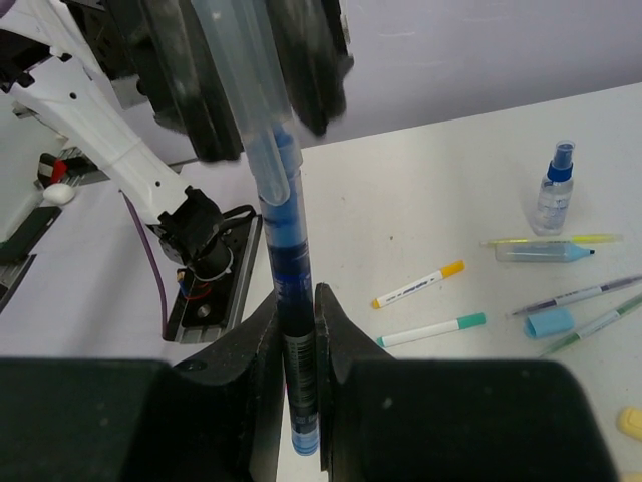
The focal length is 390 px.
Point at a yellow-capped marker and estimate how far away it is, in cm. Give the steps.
Location: (457, 266)
Edge pixels: (373, 305), (463, 264)
Size in the image = sqrt((463 - 373)**2 + (305 - 264)**2) = 99 px
Actual size ~ 12.3 cm
Depth = focal length * actual size / size in the image = 390 * 12.3 / 99 = 48.5 cm
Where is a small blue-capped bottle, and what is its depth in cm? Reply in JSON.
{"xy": [556, 190], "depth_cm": 42.6}
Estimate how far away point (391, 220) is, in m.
0.57
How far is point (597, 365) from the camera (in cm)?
37.8
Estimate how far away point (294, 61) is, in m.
0.07
